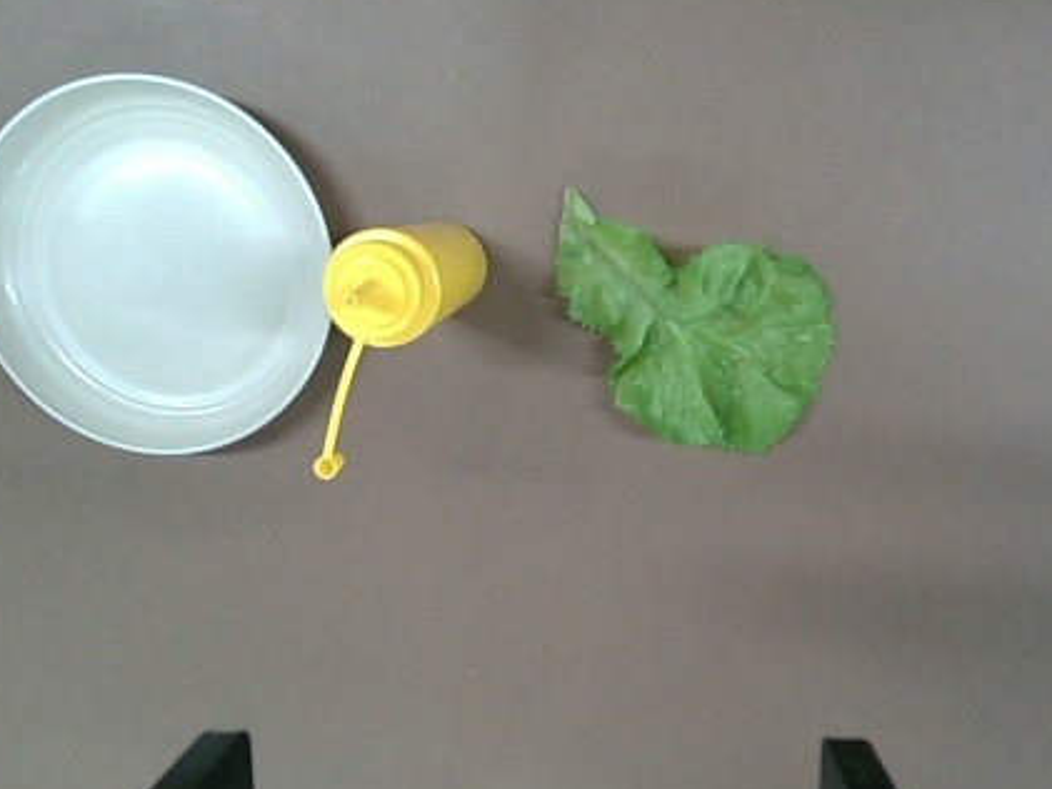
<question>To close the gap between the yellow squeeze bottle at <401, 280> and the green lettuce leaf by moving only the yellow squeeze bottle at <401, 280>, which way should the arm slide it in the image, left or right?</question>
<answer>right</answer>
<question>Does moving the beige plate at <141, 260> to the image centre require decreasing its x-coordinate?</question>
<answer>no</answer>
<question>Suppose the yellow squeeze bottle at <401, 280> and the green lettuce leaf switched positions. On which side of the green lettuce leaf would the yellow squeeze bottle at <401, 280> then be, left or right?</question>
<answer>right</answer>
